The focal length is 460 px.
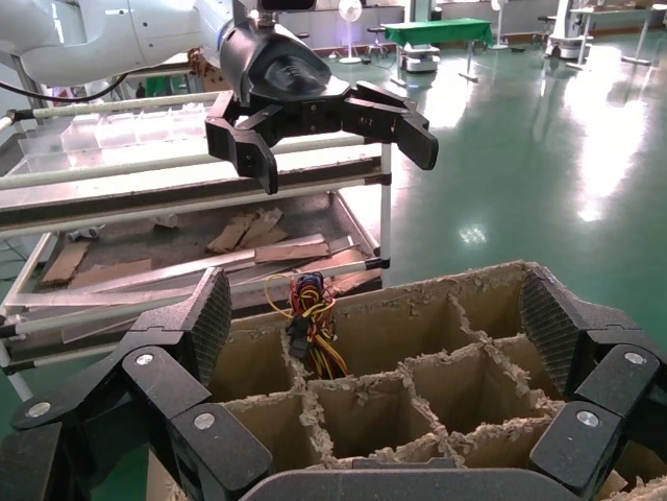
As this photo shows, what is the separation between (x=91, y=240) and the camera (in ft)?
5.641

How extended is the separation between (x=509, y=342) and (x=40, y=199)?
1.098 meters

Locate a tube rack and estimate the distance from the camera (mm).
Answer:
(119, 129), 1448 mm

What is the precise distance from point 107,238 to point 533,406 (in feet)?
5.606

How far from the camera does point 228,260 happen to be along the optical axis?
1522 mm

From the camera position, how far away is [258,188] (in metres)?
1.154

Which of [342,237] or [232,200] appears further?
[342,237]

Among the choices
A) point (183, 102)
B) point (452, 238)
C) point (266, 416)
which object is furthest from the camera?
point (452, 238)

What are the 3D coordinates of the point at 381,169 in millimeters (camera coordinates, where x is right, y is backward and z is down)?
(129, -1203, -213)

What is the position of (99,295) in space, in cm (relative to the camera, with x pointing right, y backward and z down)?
(-70.5, -137.7, 13.7)

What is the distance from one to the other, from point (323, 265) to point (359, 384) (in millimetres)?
1075

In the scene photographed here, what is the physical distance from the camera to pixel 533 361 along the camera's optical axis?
0.424m

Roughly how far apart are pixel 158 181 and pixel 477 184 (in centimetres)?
241.1

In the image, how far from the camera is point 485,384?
0.414 meters

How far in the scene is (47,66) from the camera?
1.729 ft

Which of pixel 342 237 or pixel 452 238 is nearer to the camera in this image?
pixel 342 237

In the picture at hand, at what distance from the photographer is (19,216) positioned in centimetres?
105.3

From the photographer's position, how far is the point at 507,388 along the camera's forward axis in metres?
0.383
